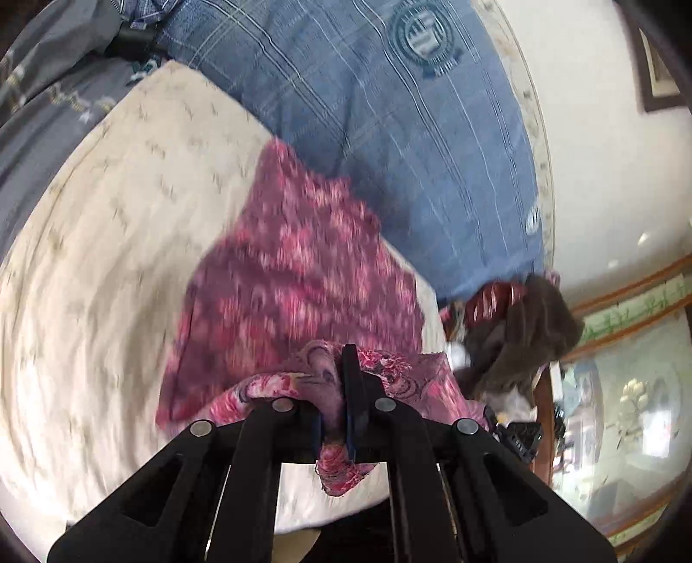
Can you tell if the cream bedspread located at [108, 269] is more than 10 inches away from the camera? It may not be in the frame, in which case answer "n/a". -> no
